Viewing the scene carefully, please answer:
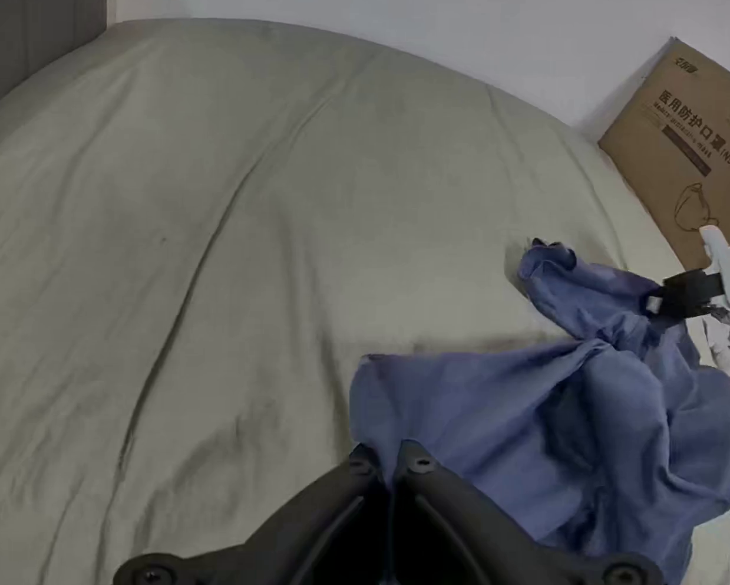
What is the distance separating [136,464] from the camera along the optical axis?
0.13 m

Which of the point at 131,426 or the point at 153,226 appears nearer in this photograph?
the point at 131,426

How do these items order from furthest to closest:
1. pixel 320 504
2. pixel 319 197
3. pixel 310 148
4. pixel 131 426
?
pixel 310 148, pixel 319 197, pixel 131 426, pixel 320 504

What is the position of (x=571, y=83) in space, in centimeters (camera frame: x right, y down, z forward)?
(58.7, -62.3, 73.3)

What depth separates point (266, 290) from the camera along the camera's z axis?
0.703ft

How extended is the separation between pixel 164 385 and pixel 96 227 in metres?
0.14

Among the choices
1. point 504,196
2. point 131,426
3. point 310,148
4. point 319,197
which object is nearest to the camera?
point 131,426

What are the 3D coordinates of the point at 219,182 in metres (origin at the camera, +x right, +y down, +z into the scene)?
(-0.124, -0.093, 0.259)

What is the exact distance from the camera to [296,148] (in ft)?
1.03

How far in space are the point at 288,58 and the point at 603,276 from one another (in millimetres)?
577

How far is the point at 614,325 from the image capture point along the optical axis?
0.928ft

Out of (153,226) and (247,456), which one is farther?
(153,226)

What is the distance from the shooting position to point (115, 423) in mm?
139

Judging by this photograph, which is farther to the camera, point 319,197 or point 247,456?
point 319,197

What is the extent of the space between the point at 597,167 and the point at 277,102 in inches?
29.55

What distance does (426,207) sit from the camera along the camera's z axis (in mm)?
315

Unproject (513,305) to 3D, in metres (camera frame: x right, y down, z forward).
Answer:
(0.129, 0.011, 0.273)

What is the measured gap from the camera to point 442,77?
2.115 ft

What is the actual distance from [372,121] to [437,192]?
14.3 centimetres

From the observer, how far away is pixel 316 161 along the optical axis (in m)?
0.31

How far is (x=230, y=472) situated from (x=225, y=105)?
0.38m

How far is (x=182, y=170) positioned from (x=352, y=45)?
1.930 ft

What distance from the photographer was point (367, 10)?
0.63 metres
